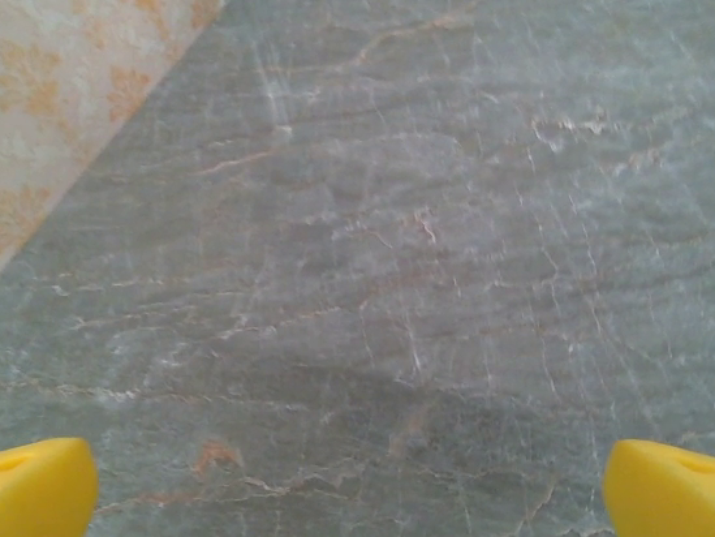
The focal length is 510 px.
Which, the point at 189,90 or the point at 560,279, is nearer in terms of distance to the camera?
the point at 560,279

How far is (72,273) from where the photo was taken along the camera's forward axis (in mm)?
270

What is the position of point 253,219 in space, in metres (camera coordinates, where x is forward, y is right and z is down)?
(0.273, -0.056, -0.026)

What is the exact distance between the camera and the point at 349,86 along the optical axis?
0.33 metres

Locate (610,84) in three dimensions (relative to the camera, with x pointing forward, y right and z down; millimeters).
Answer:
(294, 144, -105)

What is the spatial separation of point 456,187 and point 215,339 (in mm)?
141

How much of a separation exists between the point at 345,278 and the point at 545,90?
0.551ft

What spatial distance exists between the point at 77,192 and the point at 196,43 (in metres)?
0.16

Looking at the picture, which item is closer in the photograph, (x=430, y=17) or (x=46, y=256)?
(x=46, y=256)

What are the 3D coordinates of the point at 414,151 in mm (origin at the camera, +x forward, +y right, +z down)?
(285, 32, -64)

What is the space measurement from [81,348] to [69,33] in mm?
254

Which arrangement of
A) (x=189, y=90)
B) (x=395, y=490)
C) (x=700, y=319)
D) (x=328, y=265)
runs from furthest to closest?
(x=189, y=90) > (x=328, y=265) > (x=700, y=319) > (x=395, y=490)

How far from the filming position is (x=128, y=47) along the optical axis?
41.6 centimetres

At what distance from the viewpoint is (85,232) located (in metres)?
0.29

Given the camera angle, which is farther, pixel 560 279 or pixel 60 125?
pixel 60 125

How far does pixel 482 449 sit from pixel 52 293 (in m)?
0.23

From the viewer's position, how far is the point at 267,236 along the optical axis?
0.865 ft

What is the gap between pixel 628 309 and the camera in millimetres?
209

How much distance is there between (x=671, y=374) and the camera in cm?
19.0

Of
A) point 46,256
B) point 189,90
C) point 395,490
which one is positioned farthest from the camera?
point 189,90

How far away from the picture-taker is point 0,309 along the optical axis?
0.860 feet

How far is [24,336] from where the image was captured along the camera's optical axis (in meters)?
0.25

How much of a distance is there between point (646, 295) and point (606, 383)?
45mm
